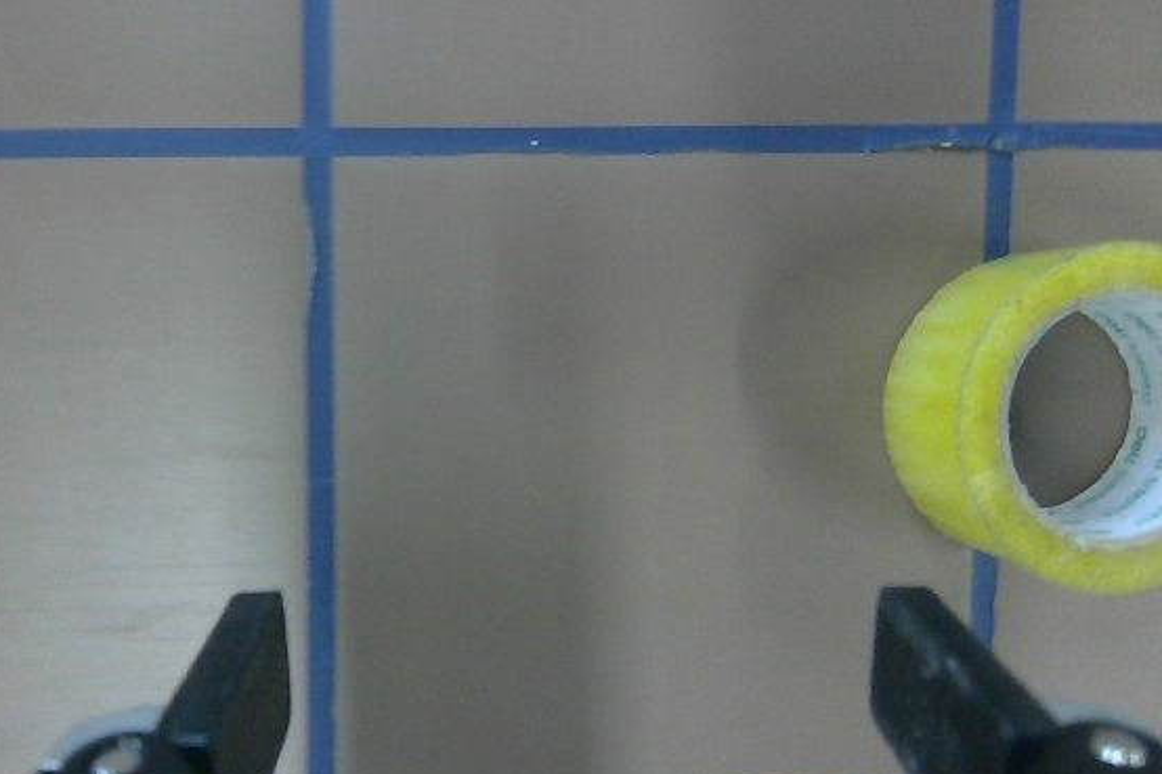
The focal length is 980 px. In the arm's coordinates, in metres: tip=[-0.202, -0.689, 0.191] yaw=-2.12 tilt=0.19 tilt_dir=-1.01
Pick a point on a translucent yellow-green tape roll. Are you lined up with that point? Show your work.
Translucent yellow-green tape roll: pixel (959, 357)
Where the gripper would land: (508, 471)
Gap right in the picture ≈ 0.142 m
Gap up in the picture ≈ 0.039 m
Picture right, in the arm's axes = (cos(yaw), sin(yaw)) = (cos(-2.12), sin(-2.12)) = (-0.522, -0.853)
Picture up, in the arm's axes = (-sin(yaw), cos(yaw)) = (0.853, -0.522)
Move = gap right * picture right + gap up * picture up = 0.142 * (-0.522, -0.853) + 0.039 * (0.853, -0.522) = (-0.041, -0.141) m
New position = tip + move = (-0.202, -0.689) + (-0.041, -0.141) = (-0.243, -0.830) m
Length of the move = sqrt((-0.041)^2 + (-0.141)^2) = 0.147 m
Lined up (within 0.02 m)? 0.147 >= 0.02, so no
